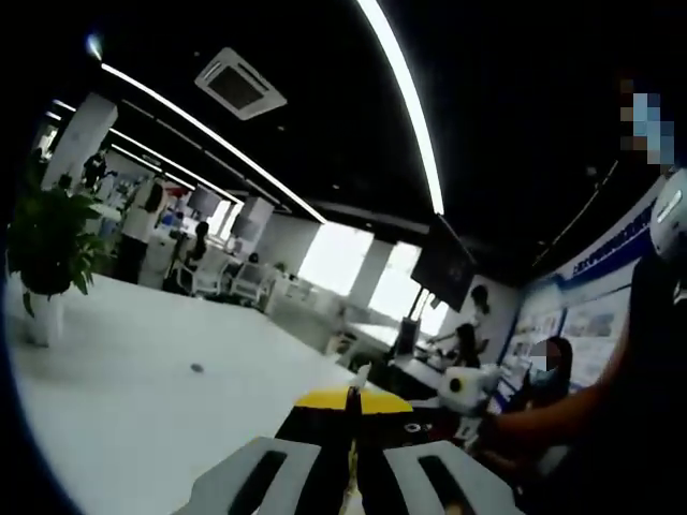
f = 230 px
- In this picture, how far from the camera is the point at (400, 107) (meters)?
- 1.77 meters.
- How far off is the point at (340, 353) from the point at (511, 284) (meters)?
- 3.74 meters.
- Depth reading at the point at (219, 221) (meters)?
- 5.87 meters.
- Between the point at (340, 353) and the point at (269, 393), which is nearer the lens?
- The point at (269, 393).
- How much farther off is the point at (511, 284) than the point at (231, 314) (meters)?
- 2.87 meters.
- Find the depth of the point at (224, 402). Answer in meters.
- 0.41 meters.
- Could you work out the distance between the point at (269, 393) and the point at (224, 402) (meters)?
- 0.16 meters.
